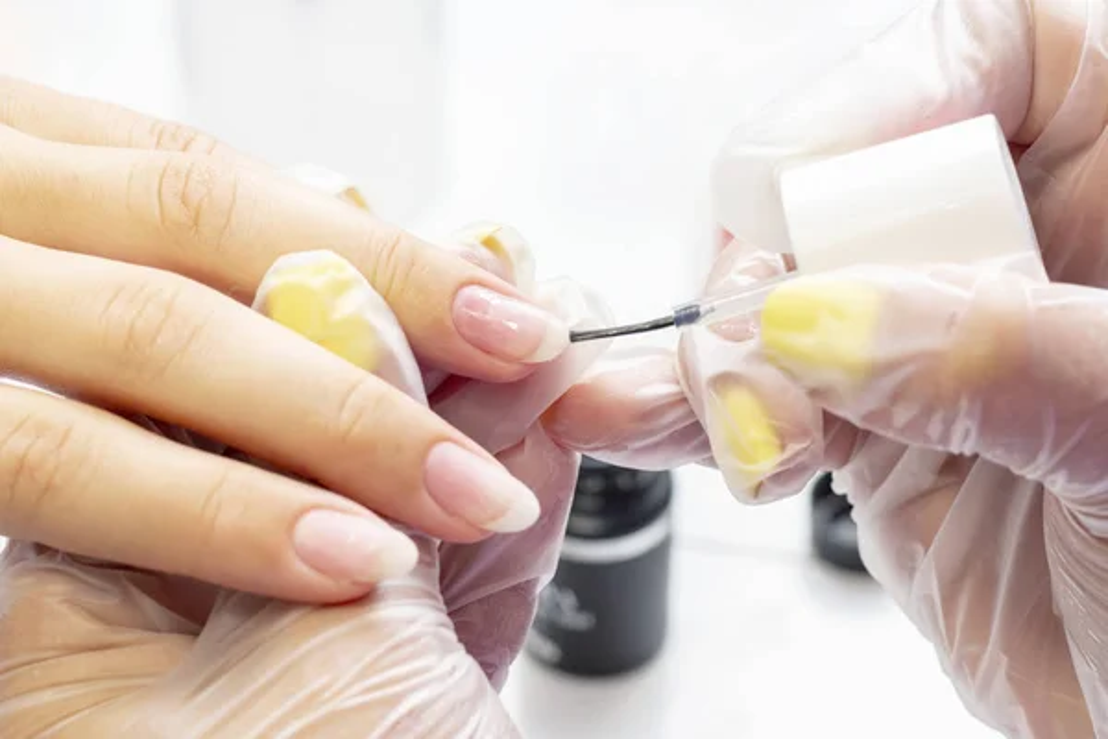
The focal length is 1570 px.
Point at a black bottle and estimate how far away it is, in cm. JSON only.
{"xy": [608, 575], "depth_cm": 30.5}
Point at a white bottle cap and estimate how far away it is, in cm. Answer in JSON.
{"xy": [911, 202], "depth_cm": 19.7}
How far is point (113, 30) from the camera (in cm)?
36.6
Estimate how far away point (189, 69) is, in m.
0.37
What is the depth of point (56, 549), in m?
0.20
